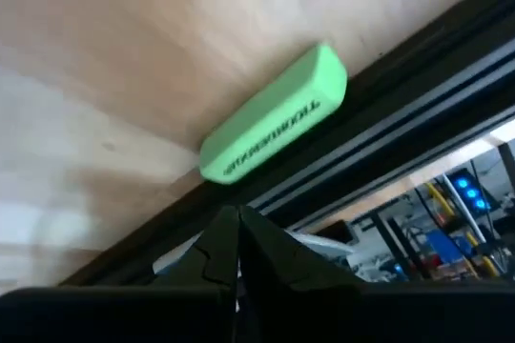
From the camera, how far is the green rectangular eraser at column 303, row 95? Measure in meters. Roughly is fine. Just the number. 0.10
